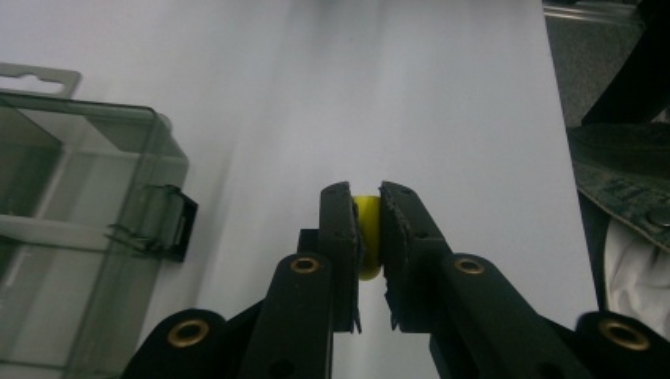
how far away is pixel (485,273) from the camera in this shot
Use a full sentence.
In this image, the depth of pixel (485,273) is roughly 0.068 meters.

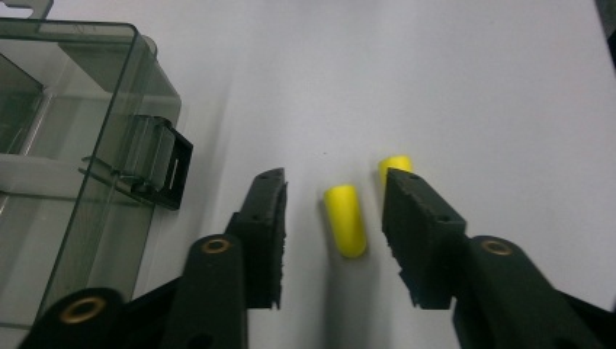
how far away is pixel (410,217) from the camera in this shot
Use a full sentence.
In this image, the depth of pixel (410,217) is roughly 0.080 meters.

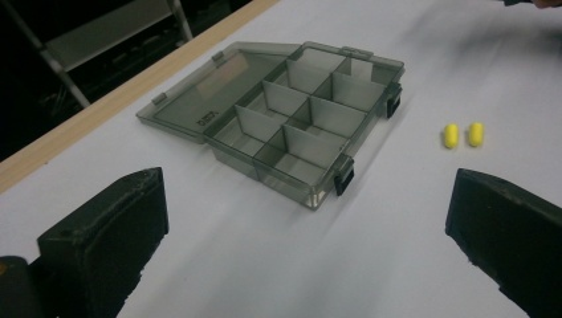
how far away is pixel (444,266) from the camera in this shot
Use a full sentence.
In this image, the depth of pixel (444,266) is roughly 0.219 meters.

